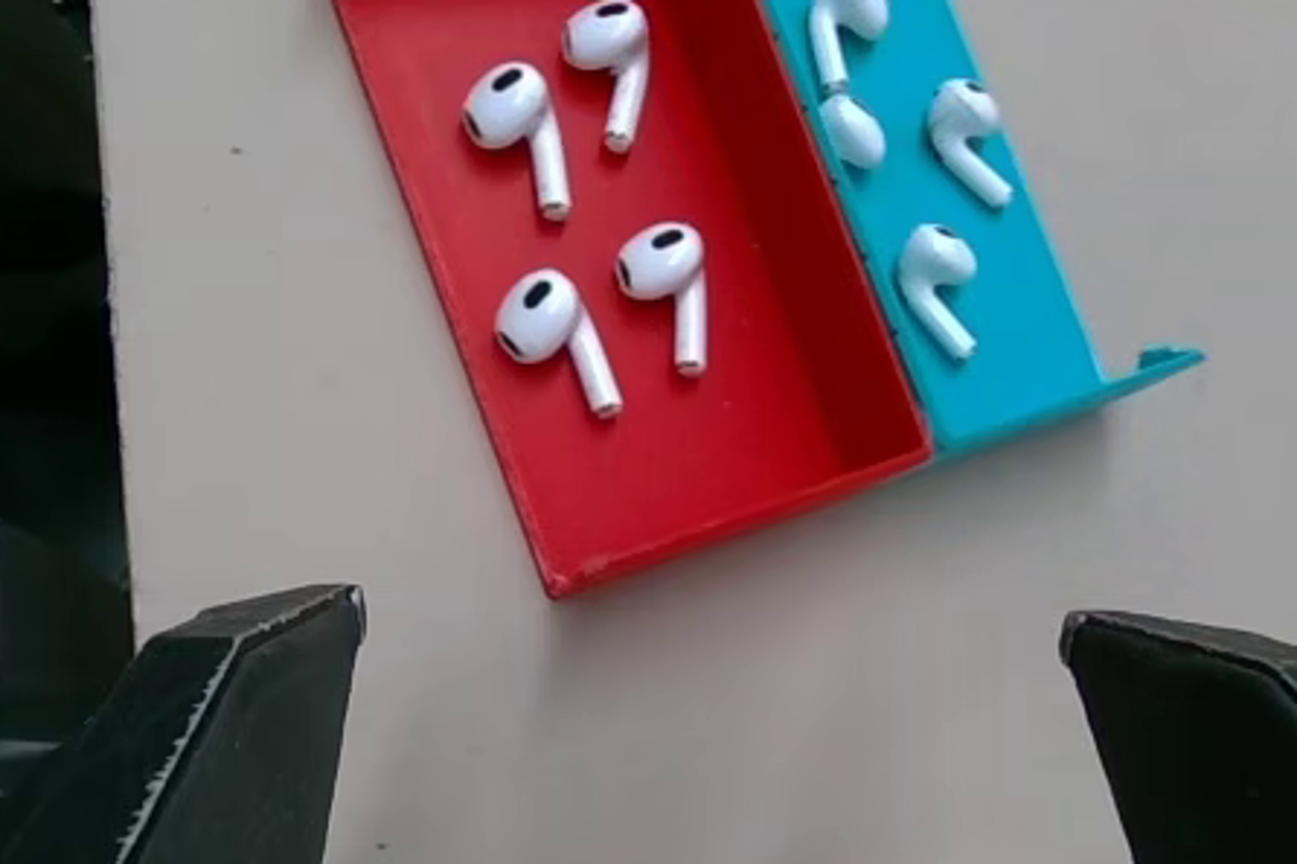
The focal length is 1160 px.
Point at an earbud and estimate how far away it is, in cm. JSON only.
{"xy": [510, 106], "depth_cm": 22.5}
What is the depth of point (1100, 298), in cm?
27.8
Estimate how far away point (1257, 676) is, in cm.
7.4
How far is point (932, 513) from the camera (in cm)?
25.2
